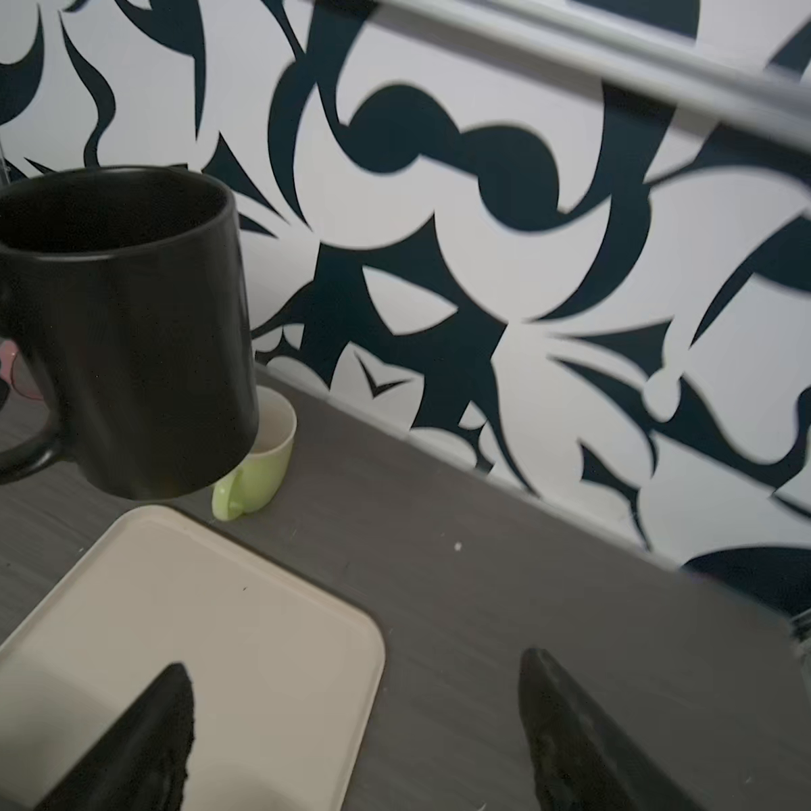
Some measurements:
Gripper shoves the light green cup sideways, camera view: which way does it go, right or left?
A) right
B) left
B
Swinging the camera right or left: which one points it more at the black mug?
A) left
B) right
A
